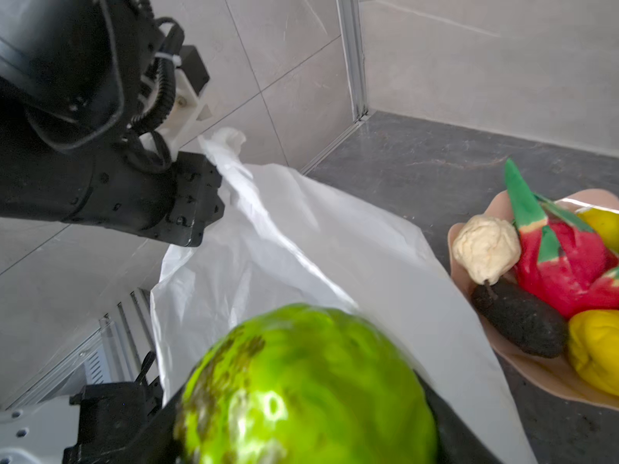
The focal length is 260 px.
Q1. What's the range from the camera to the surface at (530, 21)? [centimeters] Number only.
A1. 41.8

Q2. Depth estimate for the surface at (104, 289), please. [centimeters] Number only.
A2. 53.8

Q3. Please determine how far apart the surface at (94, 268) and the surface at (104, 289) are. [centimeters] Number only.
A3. 5.1

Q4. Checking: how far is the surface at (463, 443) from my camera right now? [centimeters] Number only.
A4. 6.2

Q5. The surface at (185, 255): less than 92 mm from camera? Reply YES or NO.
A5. NO

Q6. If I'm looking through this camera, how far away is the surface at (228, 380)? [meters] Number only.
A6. 0.067

